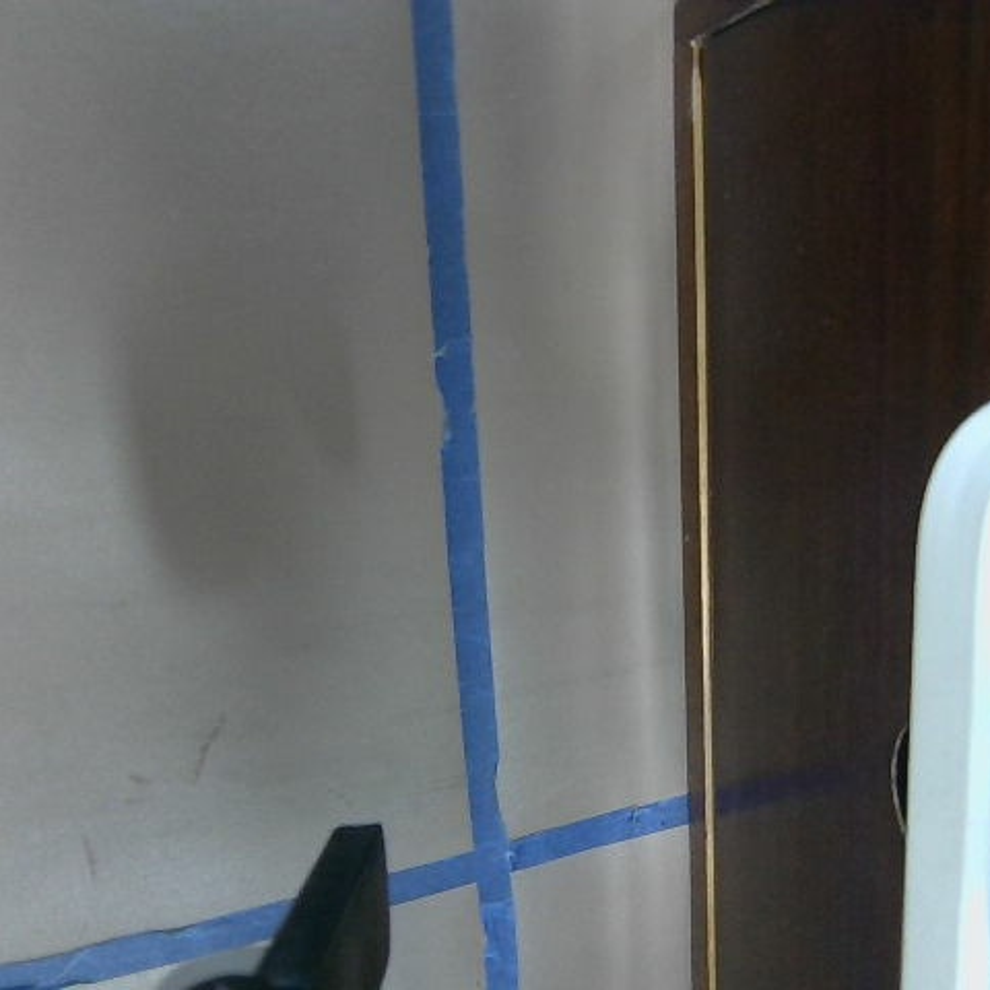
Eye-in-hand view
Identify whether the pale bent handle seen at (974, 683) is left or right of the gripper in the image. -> right
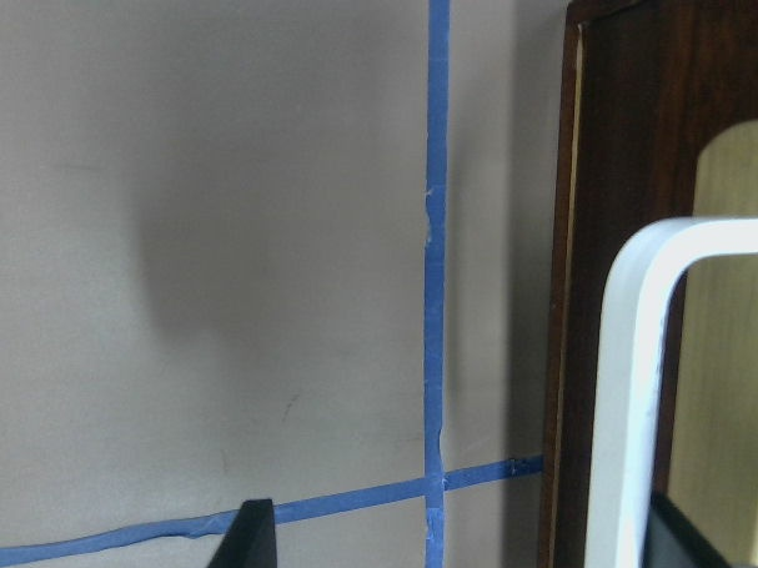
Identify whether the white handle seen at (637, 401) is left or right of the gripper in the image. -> right
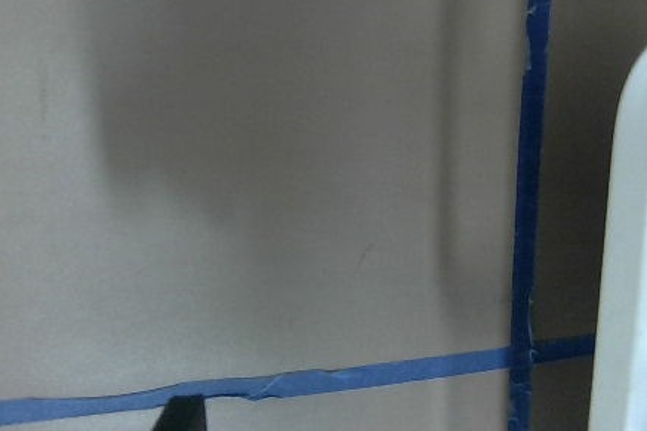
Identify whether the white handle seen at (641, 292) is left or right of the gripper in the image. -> right
